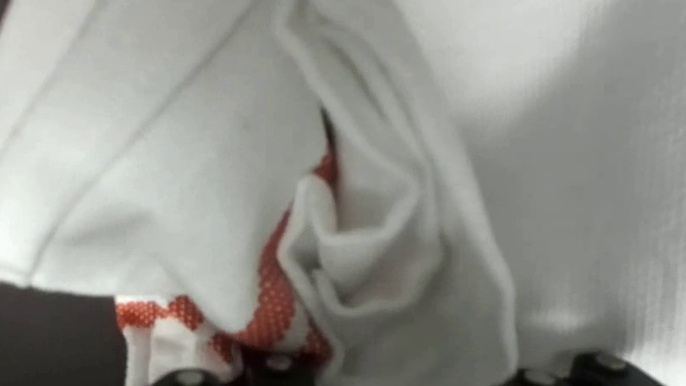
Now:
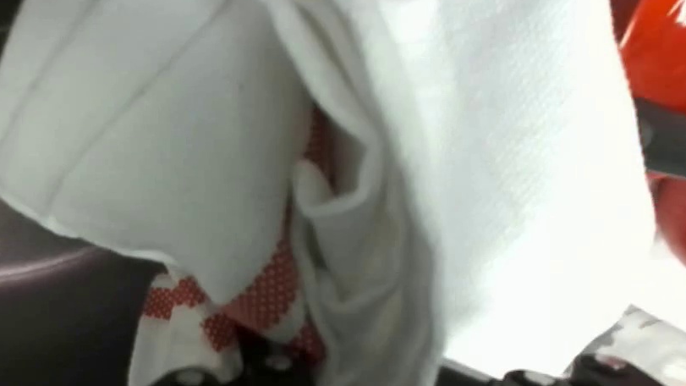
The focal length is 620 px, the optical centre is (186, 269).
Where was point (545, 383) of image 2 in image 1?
on the gripper
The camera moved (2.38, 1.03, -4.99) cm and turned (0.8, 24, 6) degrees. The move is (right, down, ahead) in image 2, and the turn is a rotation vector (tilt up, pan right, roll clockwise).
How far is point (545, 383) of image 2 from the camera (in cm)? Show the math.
Same point in image 1: it moves with the camera, so can't triangulate
Depth ~ 11.7 cm
